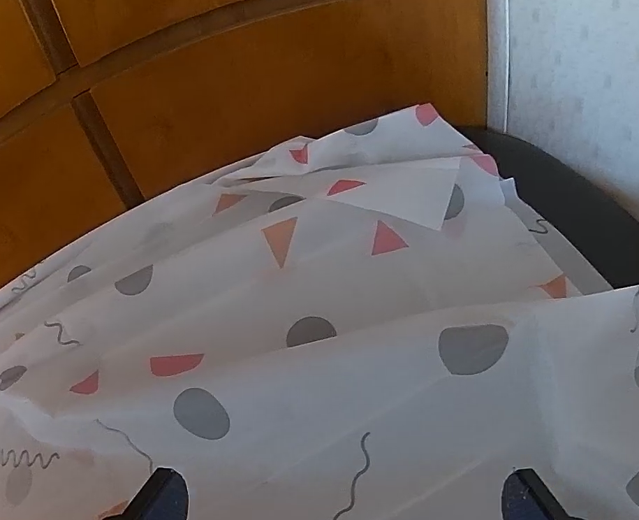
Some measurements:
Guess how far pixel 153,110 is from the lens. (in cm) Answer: 33.7 centimeters
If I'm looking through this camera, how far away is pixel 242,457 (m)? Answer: 0.200 meters
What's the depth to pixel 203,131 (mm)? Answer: 366 millimeters
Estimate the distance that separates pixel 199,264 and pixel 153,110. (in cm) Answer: 15.7 centimeters
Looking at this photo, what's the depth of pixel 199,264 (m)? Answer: 0.284 meters
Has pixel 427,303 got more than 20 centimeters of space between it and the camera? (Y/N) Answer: Y
